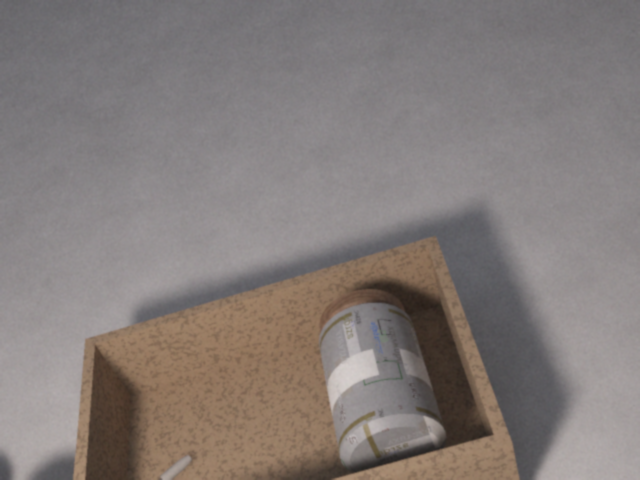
1. Would the spot at 409,233 be farther from the viewpoint than the jar @ 377,382? (Y/N)
Y
2. How far into the scene is the spot at 601,154, counting from the camera?
816 millimetres
3. How far off is the spot at 328,287 from whoever took this picture?
697 millimetres
4. Now find how far the jar @ 377,382 is from the spot at 340,399.
31 millimetres
5. Distance of the spot at 325,417 from the lens?
680 millimetres
